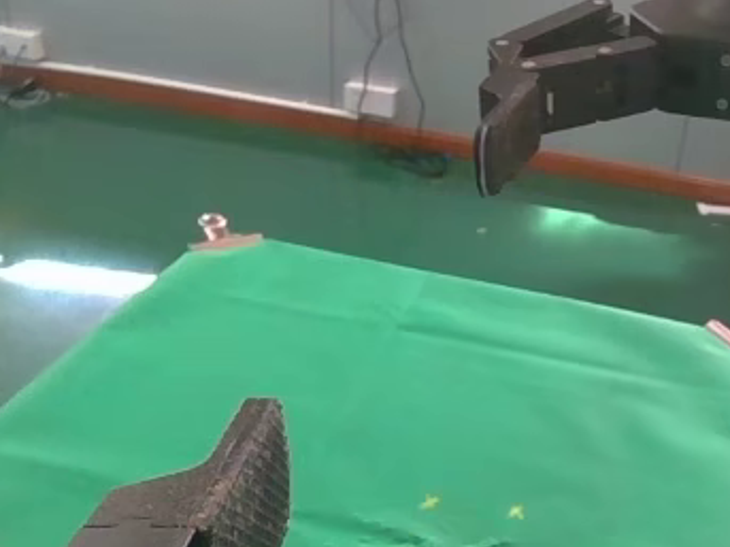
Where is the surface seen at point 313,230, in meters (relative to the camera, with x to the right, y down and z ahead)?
(-0.134, -0.118, 2.808)

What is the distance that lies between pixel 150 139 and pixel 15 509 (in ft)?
9.259

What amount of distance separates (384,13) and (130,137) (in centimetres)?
100.3

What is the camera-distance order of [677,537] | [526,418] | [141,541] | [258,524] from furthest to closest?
[526,418]
[677,537]
[258,524]
[141,541]

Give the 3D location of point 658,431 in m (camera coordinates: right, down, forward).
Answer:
(0.238, 0.127, 0.717)

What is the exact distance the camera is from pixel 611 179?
3.065 metres

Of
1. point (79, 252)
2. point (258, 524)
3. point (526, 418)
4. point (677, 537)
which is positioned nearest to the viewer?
point (258, 524)

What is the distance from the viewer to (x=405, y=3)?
9.711ft

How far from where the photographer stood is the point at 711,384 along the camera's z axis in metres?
0.768

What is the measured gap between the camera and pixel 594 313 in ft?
2.873

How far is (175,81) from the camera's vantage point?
11.151ft

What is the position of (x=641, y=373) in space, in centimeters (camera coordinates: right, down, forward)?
(24.5, 8.7, 78.9)

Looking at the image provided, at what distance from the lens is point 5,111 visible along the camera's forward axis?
11.851 ft

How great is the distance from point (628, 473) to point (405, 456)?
172 millimetres

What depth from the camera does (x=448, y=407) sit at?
2.480 ft

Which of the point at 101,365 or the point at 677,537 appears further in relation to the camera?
the point at 101,365

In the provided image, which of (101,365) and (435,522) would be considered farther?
(101,365)

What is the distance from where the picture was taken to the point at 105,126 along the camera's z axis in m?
3.487

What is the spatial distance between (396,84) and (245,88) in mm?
540

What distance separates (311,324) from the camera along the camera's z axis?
0.875 meters

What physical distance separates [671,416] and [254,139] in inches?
109.65

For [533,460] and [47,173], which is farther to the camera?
[47,173]

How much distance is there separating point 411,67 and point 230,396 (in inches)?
94.40
